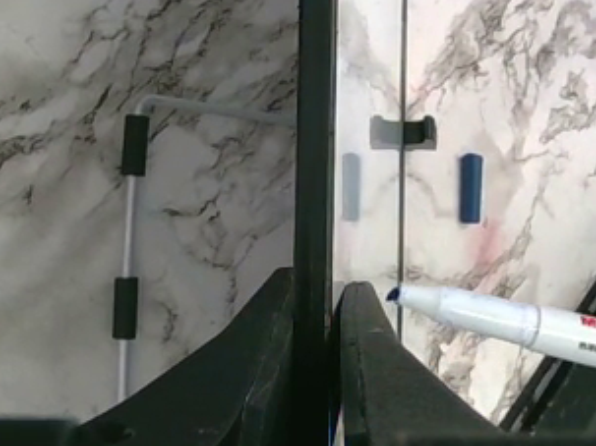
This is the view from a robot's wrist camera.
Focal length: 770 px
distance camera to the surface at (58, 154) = 32.2cm
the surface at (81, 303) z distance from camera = 32.7cm
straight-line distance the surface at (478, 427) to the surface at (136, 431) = 3.4cm
